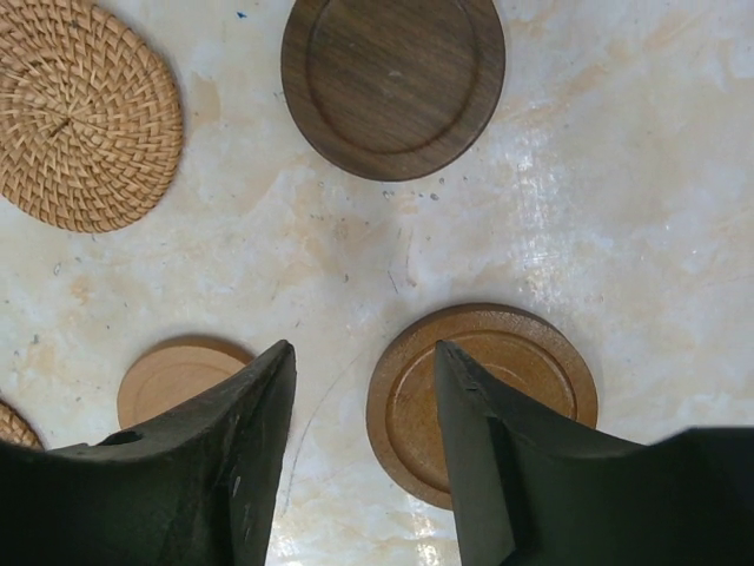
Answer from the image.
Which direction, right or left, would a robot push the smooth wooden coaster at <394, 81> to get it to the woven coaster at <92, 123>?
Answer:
Left
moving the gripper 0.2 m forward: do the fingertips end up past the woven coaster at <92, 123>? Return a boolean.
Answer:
True
